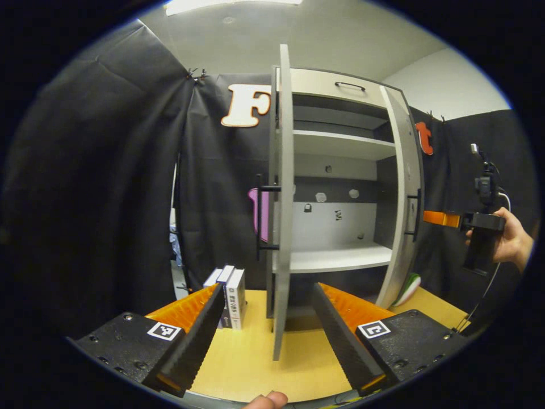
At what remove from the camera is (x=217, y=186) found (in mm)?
780

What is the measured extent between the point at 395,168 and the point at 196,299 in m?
0.766

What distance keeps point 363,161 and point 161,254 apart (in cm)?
99.5

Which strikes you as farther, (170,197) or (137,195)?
(170,197)

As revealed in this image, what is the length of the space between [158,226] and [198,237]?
0.653 ft

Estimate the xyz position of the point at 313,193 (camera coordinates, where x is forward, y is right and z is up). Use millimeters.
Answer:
(736, 168, 50)

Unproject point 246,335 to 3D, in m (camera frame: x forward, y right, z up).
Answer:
(0.499, -0.093, -0.546)

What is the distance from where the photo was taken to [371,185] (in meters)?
0.743

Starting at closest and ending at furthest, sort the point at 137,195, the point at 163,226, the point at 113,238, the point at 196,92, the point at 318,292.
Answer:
the point at 318,292
the point at 113,238
the point at 137,195
the point at 163,226
the point at 196,92

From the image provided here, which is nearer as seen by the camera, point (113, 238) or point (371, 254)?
point (113, 238)

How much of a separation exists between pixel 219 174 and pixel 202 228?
0.946 ft

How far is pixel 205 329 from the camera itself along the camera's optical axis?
0.080m

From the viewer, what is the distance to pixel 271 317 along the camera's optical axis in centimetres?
50.7

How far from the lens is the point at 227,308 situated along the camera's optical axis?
522mm

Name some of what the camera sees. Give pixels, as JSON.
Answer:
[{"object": "dark bar handle", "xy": [259, 219]}]

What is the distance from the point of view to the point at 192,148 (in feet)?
2.368

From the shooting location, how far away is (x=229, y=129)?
0.751 m

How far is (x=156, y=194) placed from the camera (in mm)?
609
